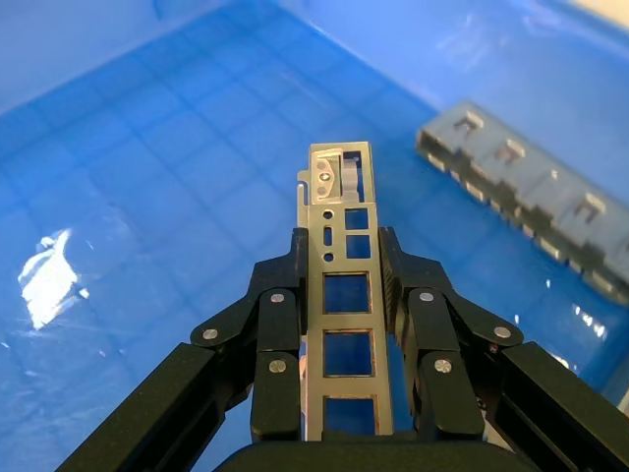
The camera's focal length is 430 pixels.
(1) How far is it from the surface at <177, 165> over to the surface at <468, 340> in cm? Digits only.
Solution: 16.5
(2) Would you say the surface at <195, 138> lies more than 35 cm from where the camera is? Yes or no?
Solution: no
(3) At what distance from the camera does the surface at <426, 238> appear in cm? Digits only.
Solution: 19.2
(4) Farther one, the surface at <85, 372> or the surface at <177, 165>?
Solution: surface at <177, 165>
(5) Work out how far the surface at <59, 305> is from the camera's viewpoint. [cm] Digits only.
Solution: 18.0
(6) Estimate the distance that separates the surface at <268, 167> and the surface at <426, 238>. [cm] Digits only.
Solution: 8.4
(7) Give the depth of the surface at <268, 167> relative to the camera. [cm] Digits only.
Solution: 21.5
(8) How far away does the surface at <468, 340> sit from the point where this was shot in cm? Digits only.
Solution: 11.1
